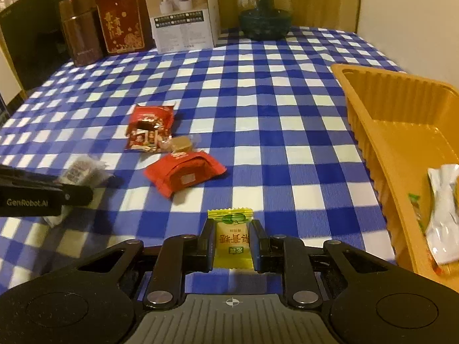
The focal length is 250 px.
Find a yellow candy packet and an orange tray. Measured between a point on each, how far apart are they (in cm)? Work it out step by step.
Yellow candy packet: pixel (231, 251), depth ≈ 12.9 cm
Orange tray: pixel (411, 124), depth ≈ 28.2 cm
Gap in the image plane ≈ 27.5 cm
Depth gap = 28.2 − 12.9 = 15.3 cm
Straight-line distance = √(gap in the image plane² + depth gap²) = √(27.5² + 15.3²) = 31.5 cm
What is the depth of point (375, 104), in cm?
27.9
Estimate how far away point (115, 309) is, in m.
0.05
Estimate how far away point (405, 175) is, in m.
0.22
